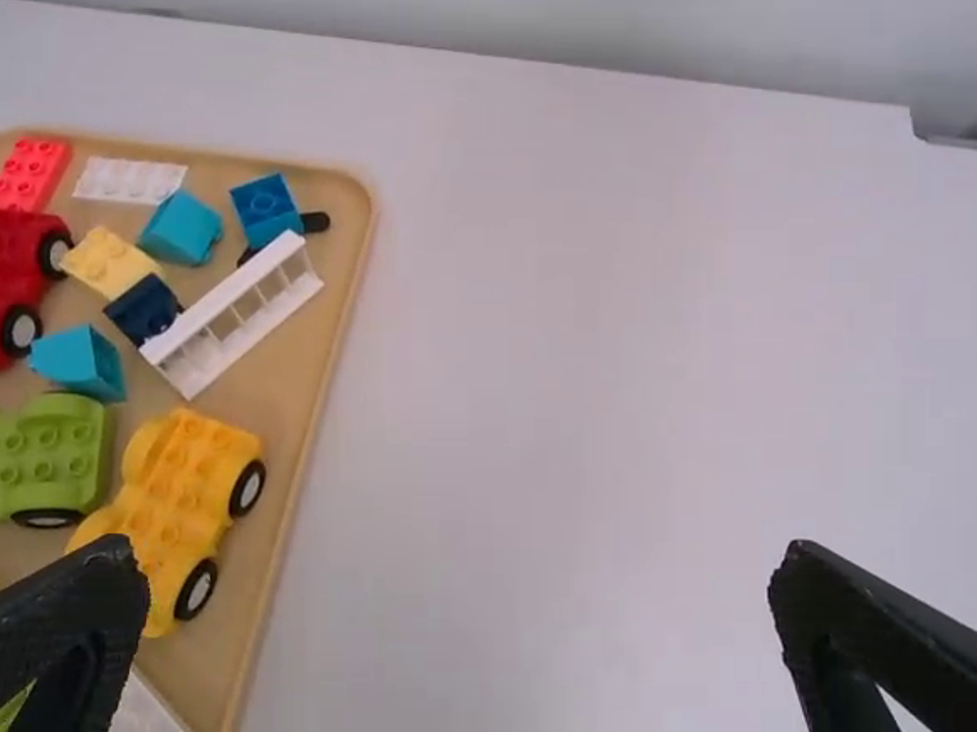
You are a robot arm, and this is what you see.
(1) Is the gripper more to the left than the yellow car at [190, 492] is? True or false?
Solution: False
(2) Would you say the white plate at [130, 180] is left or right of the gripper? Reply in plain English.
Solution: Horizontally, the white plate is offset from the gripper to the left.
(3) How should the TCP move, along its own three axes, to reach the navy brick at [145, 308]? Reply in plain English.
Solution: Measured from the fingertips in the tool frame, the navy brick at [145, 308] lies 6.2 inches left, 2.4 inches down and 9.3 inches forward.
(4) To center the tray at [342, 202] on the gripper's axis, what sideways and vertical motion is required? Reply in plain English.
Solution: The sideways and vertical offset from the gripper's axis to the tray at [342, 202] is 2.7 inches left and 1.2 inches down.
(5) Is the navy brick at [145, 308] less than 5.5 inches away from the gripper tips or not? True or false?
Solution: False
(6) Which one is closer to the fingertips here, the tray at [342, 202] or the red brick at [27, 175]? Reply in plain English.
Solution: Between the red brick at [27, 175] and the tray, the end-of-arm tool is nearest to the tray.
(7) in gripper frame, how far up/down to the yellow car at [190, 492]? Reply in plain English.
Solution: The up/down move of the end effector in its own frame that lines it up with the yellow car at [190, 492] is 4.9 inches down.
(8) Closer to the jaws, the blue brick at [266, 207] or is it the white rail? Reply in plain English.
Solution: Of the blue brick at [266, 207] and the white rail, the one the claw is nearest to is the white rail.
